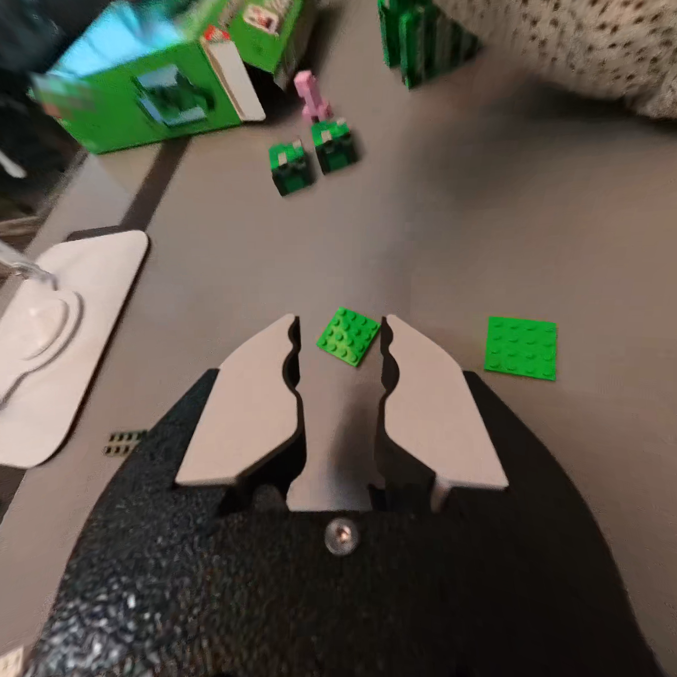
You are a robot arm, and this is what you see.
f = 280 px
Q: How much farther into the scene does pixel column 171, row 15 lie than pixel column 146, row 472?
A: Just about 24.7 centimetres.
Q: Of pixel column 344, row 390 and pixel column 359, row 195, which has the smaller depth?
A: Pixel column 344, row 390 is nearer.
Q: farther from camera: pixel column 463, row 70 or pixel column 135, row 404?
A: Pixel column 463, row 70, it's more distant.
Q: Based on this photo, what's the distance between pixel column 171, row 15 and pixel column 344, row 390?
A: Roughly 44.9 centimetres.
